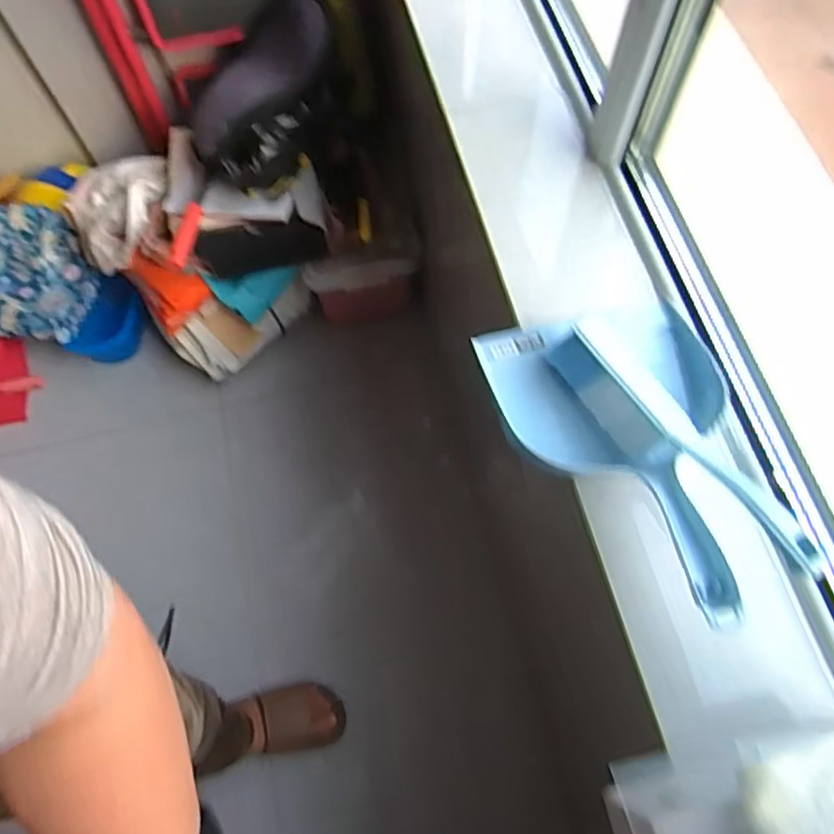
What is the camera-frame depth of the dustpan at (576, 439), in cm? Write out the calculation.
Opposite edges: (472, 346), (739, 592)
Physical size across the view ≈ 31.5 cm
Apparent size = sqrt((739 - 472)^2 + (592 - 346)^2) = 363 px
Focal length ≈ 660 px
Distance = focal length * physical size / apparent size = 660 * 31.5 / 363 = 57.3 cm
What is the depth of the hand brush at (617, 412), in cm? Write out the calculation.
Opposite edges: (572, 327), (815, 577)
Physical size across the view ≈ 29.2 cm
Apparent size = sqrt((815 - 572)^2 + (577 - 327)^2) = 349 px
Distance = focal length * physical size / apparent size = 660 * 29.2 / 349 = 55.2 cm
